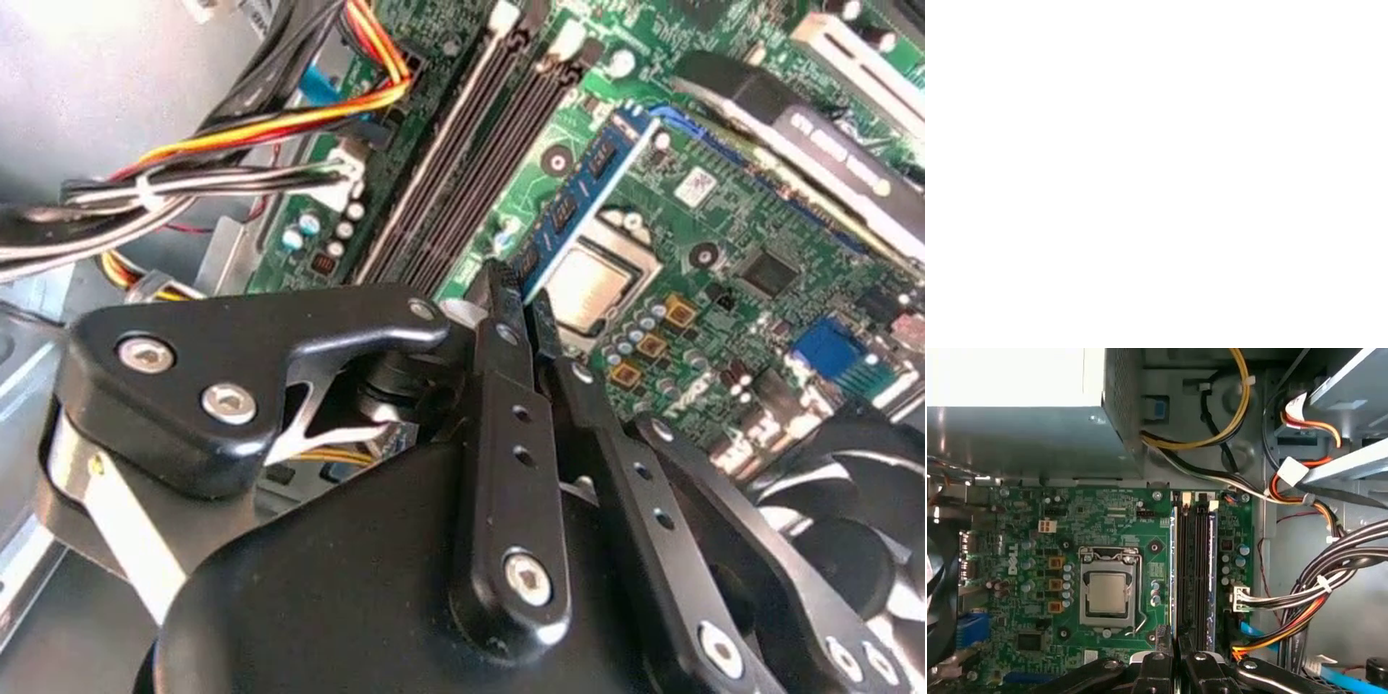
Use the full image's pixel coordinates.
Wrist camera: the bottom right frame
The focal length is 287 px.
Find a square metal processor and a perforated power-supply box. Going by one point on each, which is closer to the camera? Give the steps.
Square metal processor: pixel (1107, 592), depth ≈ 23.4 cm
Perforated power-supply box: pixel (1021, 428), depth ≈ 12.4 cm
Depths: 12.4 < 23.4
Closer: perforated power-supply box
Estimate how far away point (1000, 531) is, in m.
0.246
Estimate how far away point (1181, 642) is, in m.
0.124
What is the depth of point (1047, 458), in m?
0.182
